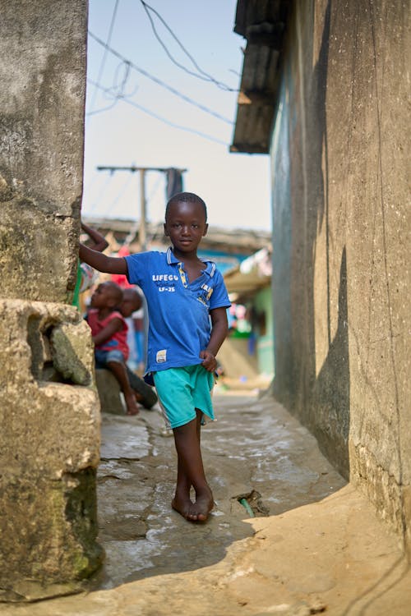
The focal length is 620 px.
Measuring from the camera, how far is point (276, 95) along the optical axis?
7.04 meters

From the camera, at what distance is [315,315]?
161 inches

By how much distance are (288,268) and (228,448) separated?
2301 mm

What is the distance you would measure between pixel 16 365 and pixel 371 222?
152cm

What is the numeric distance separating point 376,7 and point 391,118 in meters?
0.53

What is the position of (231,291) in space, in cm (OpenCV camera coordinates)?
(74, -48, 1766)

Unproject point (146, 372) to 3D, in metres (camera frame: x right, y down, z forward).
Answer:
(-0.27, 0.30, 2.89)

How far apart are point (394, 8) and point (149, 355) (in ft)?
5.68

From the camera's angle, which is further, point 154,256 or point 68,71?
point 154,256

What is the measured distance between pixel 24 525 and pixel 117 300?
11.9ft

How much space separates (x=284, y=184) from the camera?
5992 mm

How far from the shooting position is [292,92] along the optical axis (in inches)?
213

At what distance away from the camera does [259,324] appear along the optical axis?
17.9 m

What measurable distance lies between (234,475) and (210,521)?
61 centimetres

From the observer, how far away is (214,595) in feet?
6.66

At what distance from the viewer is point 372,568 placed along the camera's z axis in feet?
6.86

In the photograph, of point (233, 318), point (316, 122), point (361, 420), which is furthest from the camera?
point (233, 318)

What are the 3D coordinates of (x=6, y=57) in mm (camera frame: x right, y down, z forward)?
(-721, -912, 2258)

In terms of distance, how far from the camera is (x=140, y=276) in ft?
9.50

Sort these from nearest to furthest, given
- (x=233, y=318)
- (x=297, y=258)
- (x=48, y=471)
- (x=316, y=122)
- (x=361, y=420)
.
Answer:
(x=48, y=471) < (x=361, y=420) < (x=316, y=122) < (x=297, y=258) < (x=233, y=318)

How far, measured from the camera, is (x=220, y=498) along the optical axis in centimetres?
295

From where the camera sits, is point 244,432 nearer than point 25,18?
No

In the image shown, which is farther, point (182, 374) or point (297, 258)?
point (297, 258)
